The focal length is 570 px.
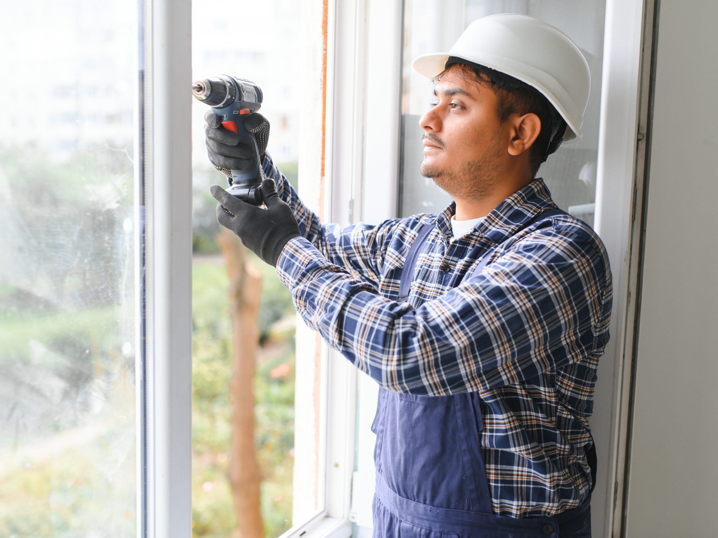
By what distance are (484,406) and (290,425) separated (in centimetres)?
360

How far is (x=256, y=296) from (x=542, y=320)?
13.0 feet

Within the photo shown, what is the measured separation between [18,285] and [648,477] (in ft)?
4.86

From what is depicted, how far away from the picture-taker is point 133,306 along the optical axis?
40.9 inches

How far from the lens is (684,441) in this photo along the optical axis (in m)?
1.42

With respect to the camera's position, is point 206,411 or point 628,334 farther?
point 206,411

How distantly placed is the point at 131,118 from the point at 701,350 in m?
1.39

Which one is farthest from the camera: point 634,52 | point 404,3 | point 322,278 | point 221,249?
point 221,249

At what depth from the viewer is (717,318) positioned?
1.38 meters

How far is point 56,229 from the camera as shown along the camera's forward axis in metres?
0.91

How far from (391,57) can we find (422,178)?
354 mm

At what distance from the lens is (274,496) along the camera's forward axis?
462 centimetres

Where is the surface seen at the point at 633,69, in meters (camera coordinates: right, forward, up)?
(0.64, 1.31, 0.46)

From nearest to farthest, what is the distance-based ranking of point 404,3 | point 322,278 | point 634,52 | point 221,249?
point 322,278
point 634,52
point 404,3
point 221,249

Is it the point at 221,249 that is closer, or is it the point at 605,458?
the point at 605,458

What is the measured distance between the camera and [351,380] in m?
1.74

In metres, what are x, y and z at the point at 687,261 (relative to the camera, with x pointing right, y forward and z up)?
(0.80, 1.38, 0.02)

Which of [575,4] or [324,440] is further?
[324,440]

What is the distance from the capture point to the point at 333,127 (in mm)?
1691

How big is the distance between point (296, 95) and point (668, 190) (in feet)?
3.60

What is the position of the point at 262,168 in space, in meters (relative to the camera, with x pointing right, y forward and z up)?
(-0.23, 1.32, 0.23)

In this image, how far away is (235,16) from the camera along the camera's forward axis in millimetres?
2019

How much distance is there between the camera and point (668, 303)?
1404 millimetres
